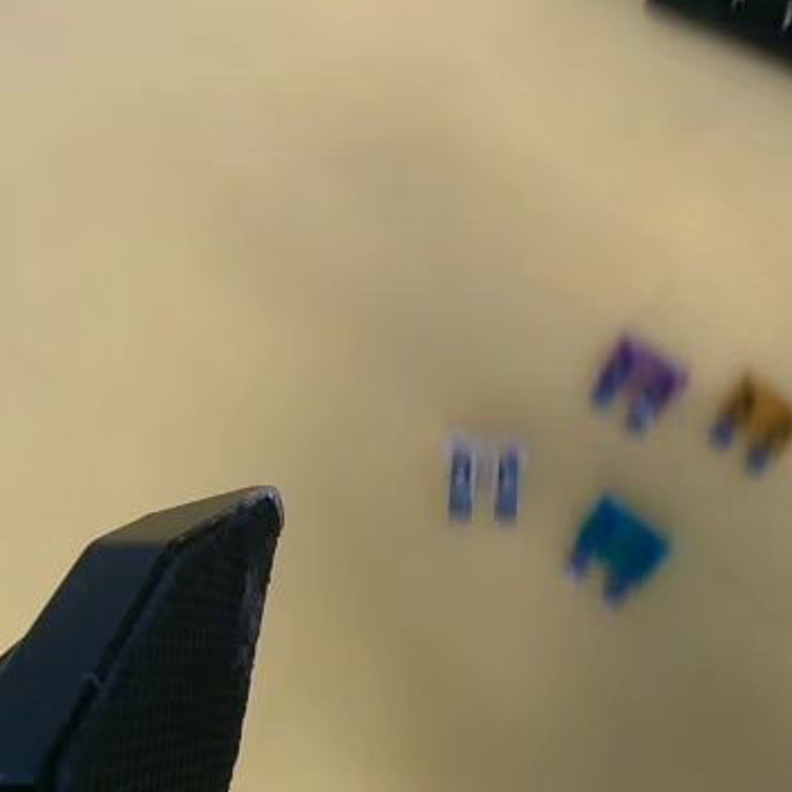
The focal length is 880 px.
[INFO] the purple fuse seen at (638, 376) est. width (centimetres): 2
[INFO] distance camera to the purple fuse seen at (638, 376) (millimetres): 204
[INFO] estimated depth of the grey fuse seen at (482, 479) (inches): 8
